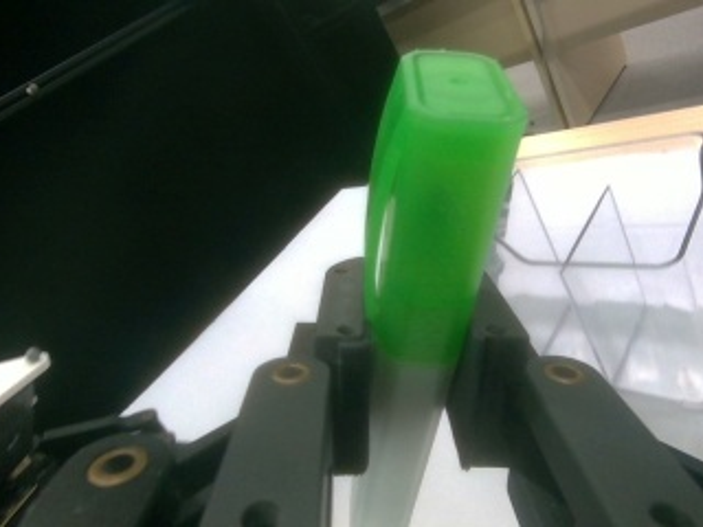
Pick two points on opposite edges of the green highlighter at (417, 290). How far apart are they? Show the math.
Real size ≈ 1.8 cm
Edge pixels: (365, 276), (473, 306)
Size in pixels = √((473 − 365)² + (306 − 276)²) = 112 px
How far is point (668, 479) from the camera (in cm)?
5.0
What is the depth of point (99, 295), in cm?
109.1
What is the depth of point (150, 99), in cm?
116.2
